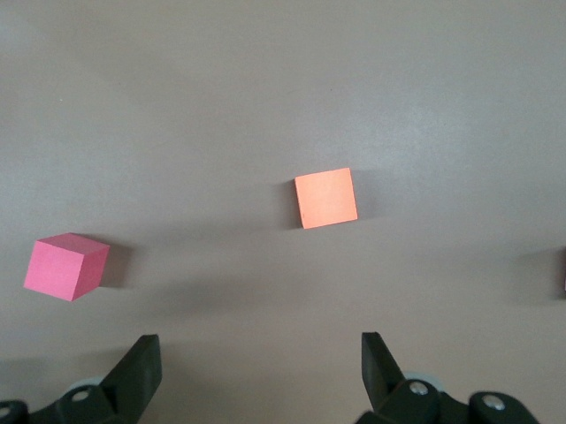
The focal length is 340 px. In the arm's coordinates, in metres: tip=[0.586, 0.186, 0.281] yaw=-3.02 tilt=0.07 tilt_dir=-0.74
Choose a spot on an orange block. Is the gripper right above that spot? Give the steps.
Orange block: pixel (325, 193)
Spot straight below the gripper: (284, 244)
Offset right in the image ≈ 0.048 m
Offset up in the image ≈ 0.067 m
Image right, in the arm's axes = (cos(yaw), sin(yaw)) = (cos(-3.02), sin(-3.02)) = (-0.993, -0.121)
Image up, in the arm's axes = (-sin(yaw), cos(yaw)) = (0.121, -0.993)
Move = offset right * image right + offset up * image up = 0.048 * (-0.993, -0.121) + 0.067 * (0.121, -0.993) = (-0.040, -0.072) m
Goal = tip + move = (0.586, 0.186) + (-0.040, -0.072) = (0.546, 0.114) m
Length of the move = sqrt((-0.040)^2 + (-0.072)^2) = 0.082 m
Lined up (within 0.02 m)? 0.082 >= 0.02, so no
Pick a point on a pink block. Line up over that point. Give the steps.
Pink block: pixel (65, 268)
Spot straight below the gripper: (284, 244)
Offset right in the image ≈ -0.252 m
Offset up in the image ≈ -0.017 m
Image right, in the arm's axes = (cos(yaw), sin(yaw)) = (cos(-3.02), sin(-3.02)) = (-0.993, -0.121)
Image up, in the arm's axes = (-sin(yaw), cos(yaw)) = (0.121, -0.993)
Move = offset right * image right + offset up * image up = -0.252 * (-0.993, -0.121) + (-0.017) * (0.121, -0.993) = (0.248, 0.047) m
Goal = tip + move = (0.586, 0.186) + (0.248, 0.047) = (0.834, 0.233) m
Length of the move = sqrt(0.248^2 + 0.047^2) = 0.252 m
Lined up before moving (within 0.02 m)? 0.252 >= 0.02, so no
